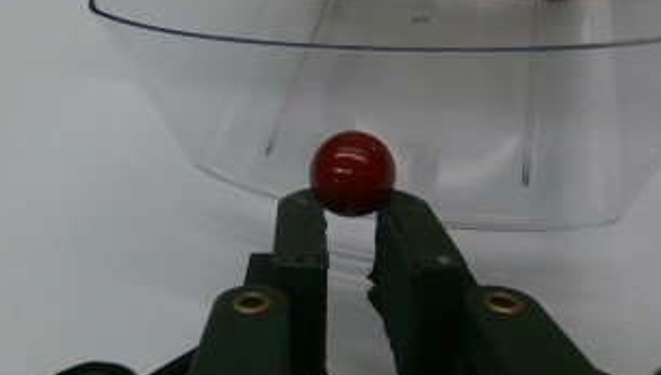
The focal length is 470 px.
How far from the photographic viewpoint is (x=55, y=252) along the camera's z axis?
0.533 feet

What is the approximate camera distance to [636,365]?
0.114m

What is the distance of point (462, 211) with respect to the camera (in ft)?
0.473

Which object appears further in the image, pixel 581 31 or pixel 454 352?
pixel 581 31

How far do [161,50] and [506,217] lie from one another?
15.8cm

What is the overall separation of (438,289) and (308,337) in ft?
0.072

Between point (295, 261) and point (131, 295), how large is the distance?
9.6 cm

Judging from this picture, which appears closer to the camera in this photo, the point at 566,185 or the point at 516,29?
the point at 566,185

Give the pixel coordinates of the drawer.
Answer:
(612,111)

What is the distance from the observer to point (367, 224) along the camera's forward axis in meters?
0.141

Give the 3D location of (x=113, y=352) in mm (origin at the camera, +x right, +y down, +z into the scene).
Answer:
(-65, 50, 138)

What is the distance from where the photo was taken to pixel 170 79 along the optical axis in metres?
0.200

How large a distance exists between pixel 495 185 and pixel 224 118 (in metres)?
0.103

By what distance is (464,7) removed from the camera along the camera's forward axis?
19.9 centimetres

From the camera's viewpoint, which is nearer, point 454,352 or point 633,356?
point 454,352

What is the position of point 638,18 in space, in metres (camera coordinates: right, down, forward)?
(0.114, -0.062, 0.179)

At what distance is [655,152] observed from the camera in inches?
5.53

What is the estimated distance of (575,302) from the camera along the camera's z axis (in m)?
0.125
